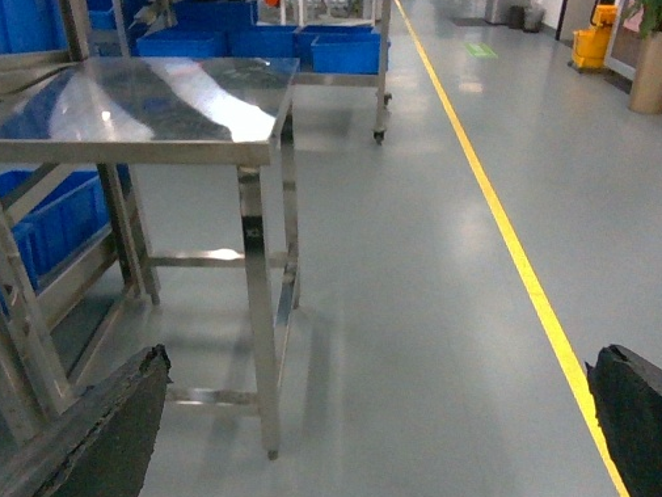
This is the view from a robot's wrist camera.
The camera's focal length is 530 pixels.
What is the depth value of point x=300, y=412? I need it in feet. Format: JSON -> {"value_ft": 4.4}
What is the depth value of point x=46, y=388? I need it in feet. Format: JSON -> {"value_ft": 3.6}
What is the depth value of point x=206, y=401? I need it in feet. Format: JSON -> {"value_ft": 3.7}
What is the depth value of point x=123, y=232? I need it in feet. Format: JSON -> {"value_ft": 5.1}
What is the depth value of point x=47, y=268? I need it in feet. Format: JSON -> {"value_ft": 4.5}
What is the depth value of point x=260, y=366? I need it in feet. Format: JSON -> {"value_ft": 3.5}
What is the distance between the camera and point x=252, y=420? I need it in feet. Format: JSON -> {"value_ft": 4.3}
How far are point x=123, y=232 and point x=252, y=420 from each other? I need it in feet. Format: JSON -> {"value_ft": 2.2}
